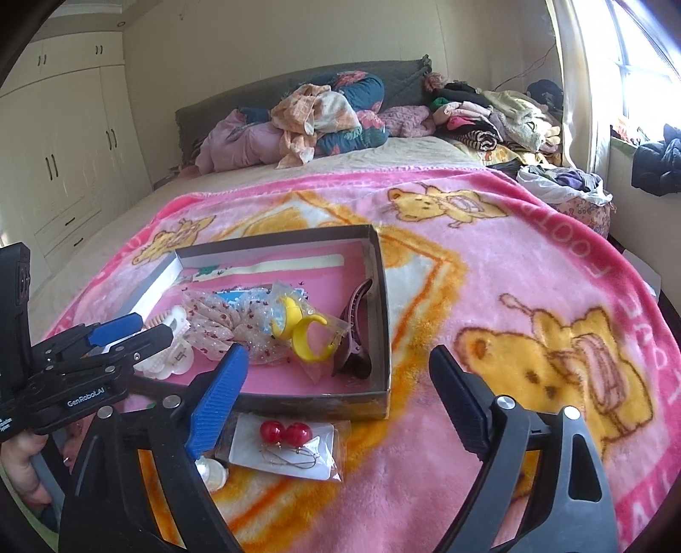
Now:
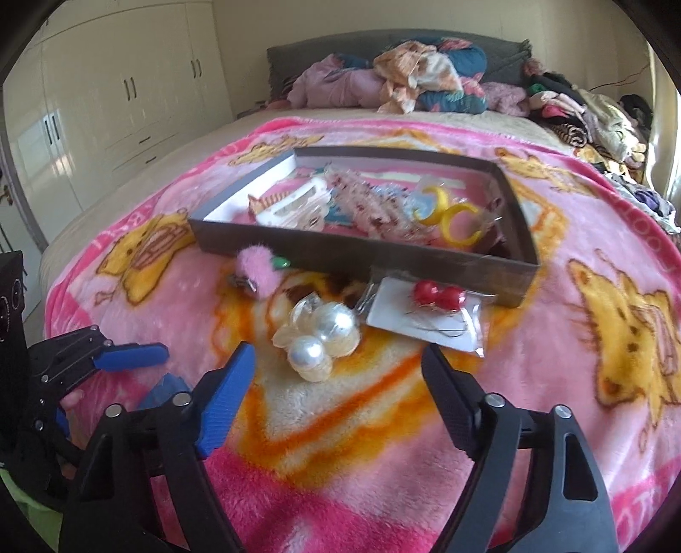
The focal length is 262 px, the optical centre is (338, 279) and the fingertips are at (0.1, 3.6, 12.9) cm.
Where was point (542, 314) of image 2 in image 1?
[414, 422]
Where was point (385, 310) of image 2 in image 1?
[241, 449]
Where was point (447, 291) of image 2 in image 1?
[290, 430]
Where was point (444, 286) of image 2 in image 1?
[288, 424]
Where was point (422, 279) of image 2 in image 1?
[268, 419]
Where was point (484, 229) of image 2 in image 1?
[335, 343]
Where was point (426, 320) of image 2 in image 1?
[277, 456]
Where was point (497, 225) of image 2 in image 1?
[349, 335]
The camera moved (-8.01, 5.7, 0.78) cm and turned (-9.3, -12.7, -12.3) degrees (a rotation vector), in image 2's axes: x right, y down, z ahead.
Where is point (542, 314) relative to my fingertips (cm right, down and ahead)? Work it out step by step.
Same point in image 1: (414, 422)
Lens distortion: too large to triangulate
Estimated depth ≈ 14.3 cm
Right of the camera ≈ 14.5 cm
Down from the camera ≈ 2.5 cm
Offset = (right, down, depth) - fingertips = (14.5, 2.5, 14.3) - (0.1, 3.6, 12.9) = (14.4, -1.1, 1.4) cm
Is that point where the fingertips would close? no
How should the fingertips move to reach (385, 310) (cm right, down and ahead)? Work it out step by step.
Same point in image 1: (241, 449)
Lens distortion: too large to triangulate
Estimated depth ≈ 16.1 cm
Right of the camera = (x - centre x) × depth / focal length = (385 - 338) × 16.1 / 262 = 2.9 cm
Down from the camera = (y - centre y) × depth / focal length = (310 - 279) × 16.1 / 262 = 1.9 cm
Offset = (right, down, depth) - fingertips = (2.9, 1.9, 16.1) - (0.1, 3.6, 12.9) = (2.8, -1.7, 3.2) cm
Is that point where the fingertips would close? no
